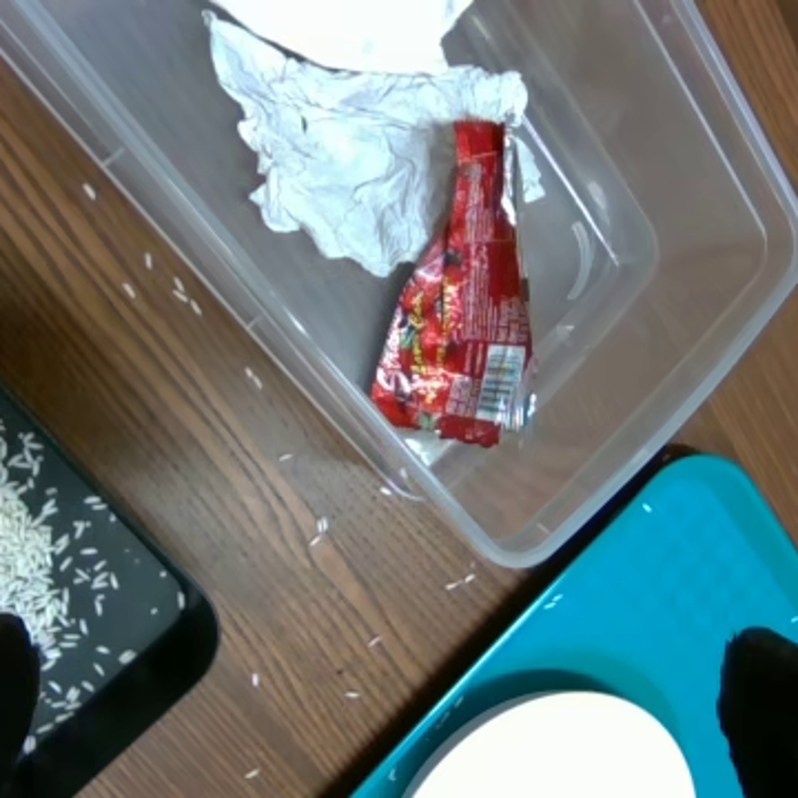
gripper advance to level with the red wrapper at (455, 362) - 21.9 cm.
lateral correction for the red wrapper - Right.
